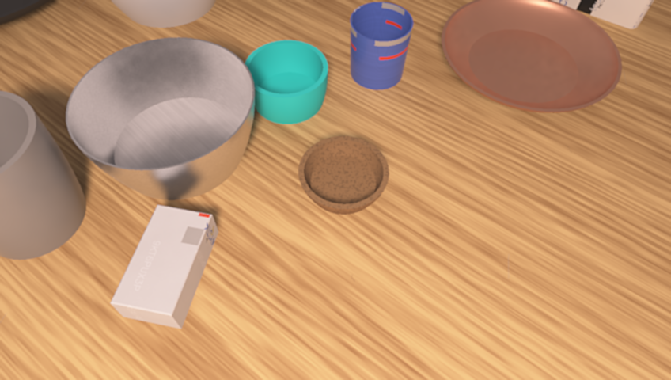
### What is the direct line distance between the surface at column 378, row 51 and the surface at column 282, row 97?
8.2 centimetres

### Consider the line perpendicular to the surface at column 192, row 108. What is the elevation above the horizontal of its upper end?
90°

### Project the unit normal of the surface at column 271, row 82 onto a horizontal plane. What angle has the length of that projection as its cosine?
89°

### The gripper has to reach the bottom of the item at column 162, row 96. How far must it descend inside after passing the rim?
4.8 centimetres

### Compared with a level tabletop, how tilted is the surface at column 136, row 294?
0°

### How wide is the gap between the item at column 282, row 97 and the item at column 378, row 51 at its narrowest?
2.4 centimetres

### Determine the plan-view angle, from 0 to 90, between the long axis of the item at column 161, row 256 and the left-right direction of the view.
79°

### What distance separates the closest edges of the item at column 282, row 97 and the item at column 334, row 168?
3.3 centimetres

